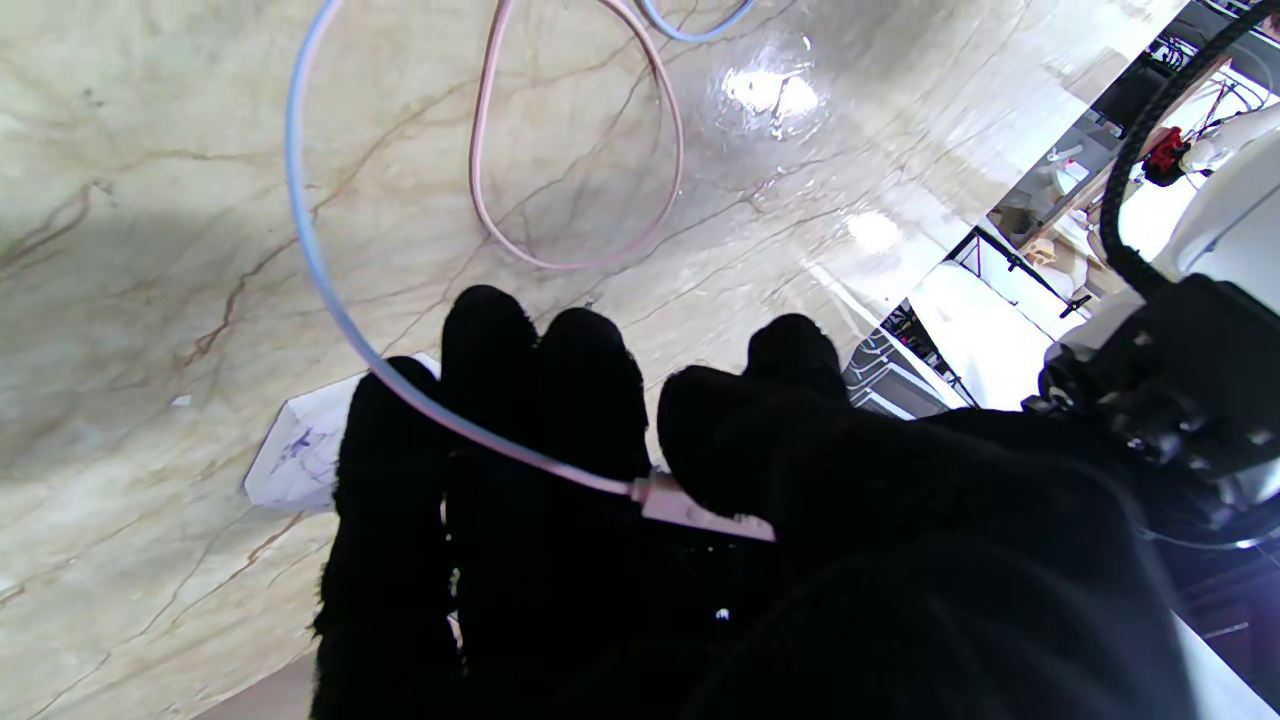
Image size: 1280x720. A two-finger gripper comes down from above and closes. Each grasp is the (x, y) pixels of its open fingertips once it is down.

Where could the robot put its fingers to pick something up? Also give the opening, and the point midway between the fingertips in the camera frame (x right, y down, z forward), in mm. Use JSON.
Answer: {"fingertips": [[221, 244], [375, 202]], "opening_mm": 40, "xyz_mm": [-92, -38, 149]}

